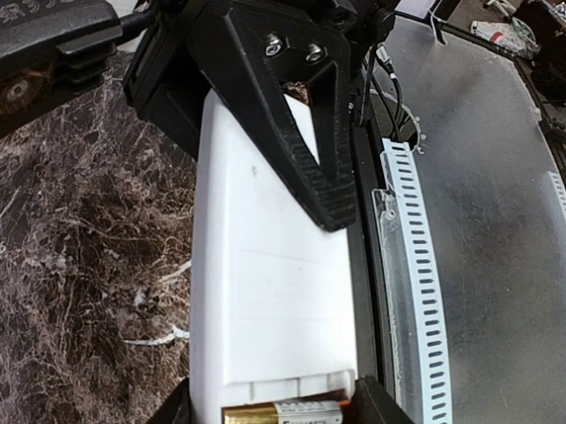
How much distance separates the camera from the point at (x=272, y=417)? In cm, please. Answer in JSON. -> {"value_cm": 7.7}
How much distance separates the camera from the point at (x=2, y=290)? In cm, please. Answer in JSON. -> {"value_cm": 22.7}
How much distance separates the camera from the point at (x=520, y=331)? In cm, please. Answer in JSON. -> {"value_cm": 33.5}
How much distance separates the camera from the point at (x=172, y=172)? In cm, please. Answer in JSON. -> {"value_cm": 31.4}
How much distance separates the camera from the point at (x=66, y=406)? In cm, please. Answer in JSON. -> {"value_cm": 20.6}
